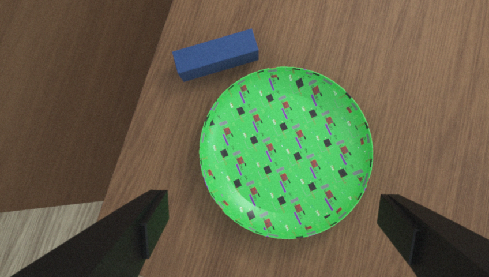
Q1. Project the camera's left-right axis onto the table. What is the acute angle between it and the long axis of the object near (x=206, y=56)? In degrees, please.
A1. 16 deg

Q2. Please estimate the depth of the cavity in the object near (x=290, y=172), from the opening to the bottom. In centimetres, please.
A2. 3.3 cm

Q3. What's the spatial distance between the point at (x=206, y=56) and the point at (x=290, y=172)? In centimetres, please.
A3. 22.9 cm

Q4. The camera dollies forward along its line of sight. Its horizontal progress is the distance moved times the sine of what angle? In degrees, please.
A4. 9 deg

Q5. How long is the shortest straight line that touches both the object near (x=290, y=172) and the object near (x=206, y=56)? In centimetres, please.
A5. 3.1 cm

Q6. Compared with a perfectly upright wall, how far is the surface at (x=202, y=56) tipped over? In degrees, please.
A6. 90 deg

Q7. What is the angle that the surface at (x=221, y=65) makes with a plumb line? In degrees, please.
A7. 0 deg

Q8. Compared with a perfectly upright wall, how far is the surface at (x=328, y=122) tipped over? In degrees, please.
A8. 90 deg

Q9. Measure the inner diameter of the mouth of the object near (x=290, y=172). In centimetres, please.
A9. 26.3 cm

